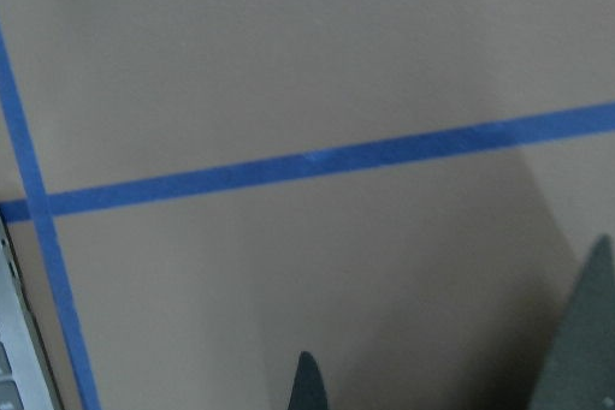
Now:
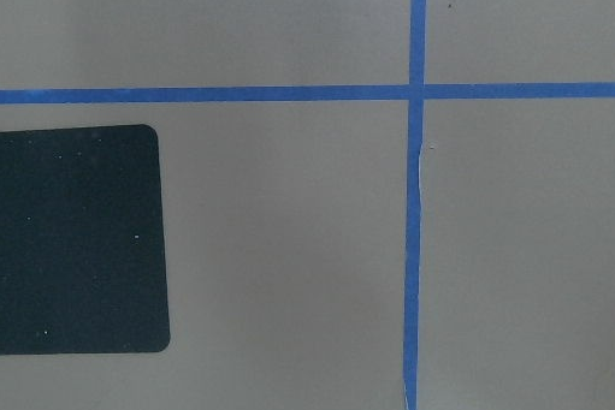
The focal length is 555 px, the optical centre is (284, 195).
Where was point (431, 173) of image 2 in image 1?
out of view
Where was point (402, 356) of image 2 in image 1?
out of view
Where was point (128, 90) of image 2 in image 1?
[496, 125]
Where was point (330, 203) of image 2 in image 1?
out of view
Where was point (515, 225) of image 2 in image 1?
out of view
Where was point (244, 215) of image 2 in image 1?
out of view
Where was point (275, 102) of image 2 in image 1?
out of view
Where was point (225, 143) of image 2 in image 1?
out of view
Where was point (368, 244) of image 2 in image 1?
out of view
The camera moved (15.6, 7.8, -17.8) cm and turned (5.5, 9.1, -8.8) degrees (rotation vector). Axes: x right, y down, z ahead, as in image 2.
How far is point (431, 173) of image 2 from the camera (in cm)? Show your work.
In image 1: out of view, so can't triangulate
Depth ≈ 38.3 cm
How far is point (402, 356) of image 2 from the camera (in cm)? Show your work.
In image 1: out of view, so can't triangulate
Depth ≈ 39.6 cm
